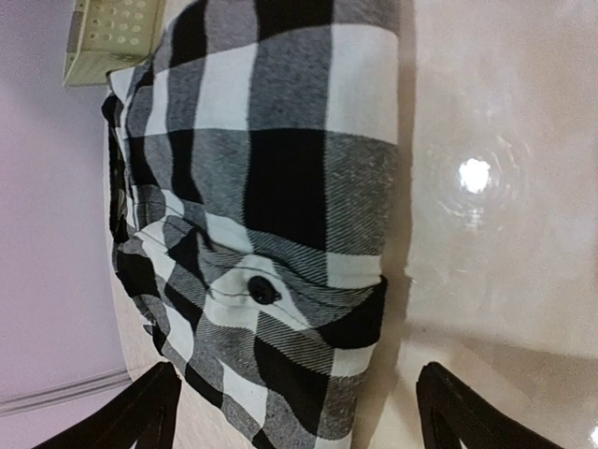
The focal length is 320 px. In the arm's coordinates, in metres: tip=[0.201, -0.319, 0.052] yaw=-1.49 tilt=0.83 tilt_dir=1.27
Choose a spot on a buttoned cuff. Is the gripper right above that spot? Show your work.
Buttoned cuff: pixel (263, 291)
Where the gripper would land: (342, 356)
Error right in the picture ≈ -0.037 m
Error up in the picture ≈ 0.018 m
Picture right, in the arm's axes = (cos(yaw), sin(yaw)) = (cos(-1.49), sin(-1.49)) = (0.081, -0.997)
Picture up, in the arm's axes = (-sin(yaw), cos(yaw)) = (0.997, 0.081)
Move = error right · picture right + error up · picture up = -0.037 · (0.081, -0.997) + 0.018 · (0.997, 0.081) = (0.015, 0.038) m
Goal = tip + move = (0.201, -0.319) + (0.015, 0.038) = (0.216, -0.281) m
Length of the move = √(0.015² + 0.038²) = 0.041 m
Lined up (within 0.02 m)? 0.041 ≥ 0.02, so no
